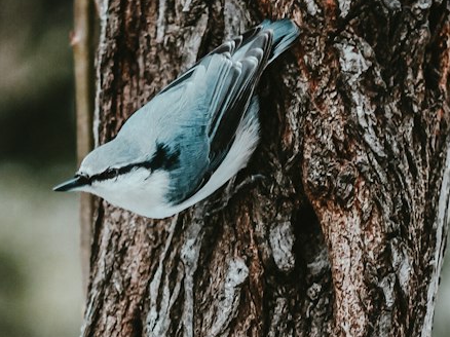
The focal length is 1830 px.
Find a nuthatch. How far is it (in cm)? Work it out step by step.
Position in the image: (187, 132)
Endpoints: (113, 202), (295, 30)
Size in pixels = √((295 - 113)² + (202 - 30)²) = 250 px
Physical size ≈ 12.2 cm
Distance from the camera = focal length · physical size / size in pixels = 1830 · 12.2 / 250 = 89.3 cm
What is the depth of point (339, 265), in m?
0.84
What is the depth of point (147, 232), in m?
0.92
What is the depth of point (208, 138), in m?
0.87
